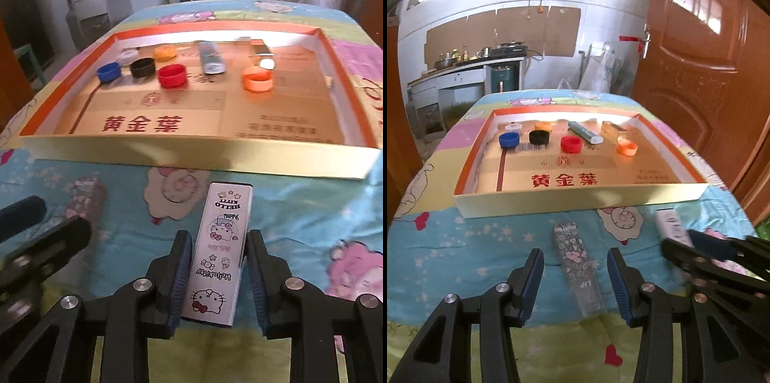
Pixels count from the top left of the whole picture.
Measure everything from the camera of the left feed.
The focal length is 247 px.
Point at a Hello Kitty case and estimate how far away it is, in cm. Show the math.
Pixel: (219, 252)
Edges: (194, 247), (243, 257)
Apparent size = √((243 - 194)² + (257 - 247)²) = 50 px
Real size ≈ 2.4 cm
Depth = focal length · real size / apparent size = 247 · 2.4 / 50 = 11.9 cm
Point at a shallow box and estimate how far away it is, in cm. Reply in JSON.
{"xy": [162, 156], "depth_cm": 16.7}
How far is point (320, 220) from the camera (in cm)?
14.2
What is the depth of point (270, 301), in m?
0.072
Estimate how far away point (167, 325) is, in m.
0.066
